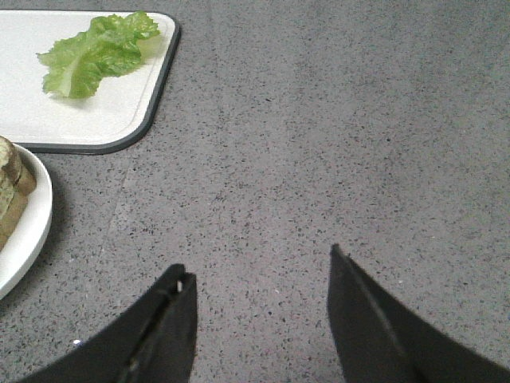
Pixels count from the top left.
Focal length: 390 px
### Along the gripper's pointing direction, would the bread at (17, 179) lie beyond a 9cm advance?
yep

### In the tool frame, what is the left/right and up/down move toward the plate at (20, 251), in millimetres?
171mm to the left; 76mm down

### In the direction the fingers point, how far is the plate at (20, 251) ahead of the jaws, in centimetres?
15.1cm

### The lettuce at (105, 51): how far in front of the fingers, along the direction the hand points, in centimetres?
34.6cm

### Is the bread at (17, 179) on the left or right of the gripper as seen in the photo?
left

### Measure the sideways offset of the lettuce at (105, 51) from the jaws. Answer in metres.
0.163m to the left

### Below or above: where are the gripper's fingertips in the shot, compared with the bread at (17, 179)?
below

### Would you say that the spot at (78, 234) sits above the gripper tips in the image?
yep

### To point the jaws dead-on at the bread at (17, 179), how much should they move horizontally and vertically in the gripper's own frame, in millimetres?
190mm to the left; 37mm down

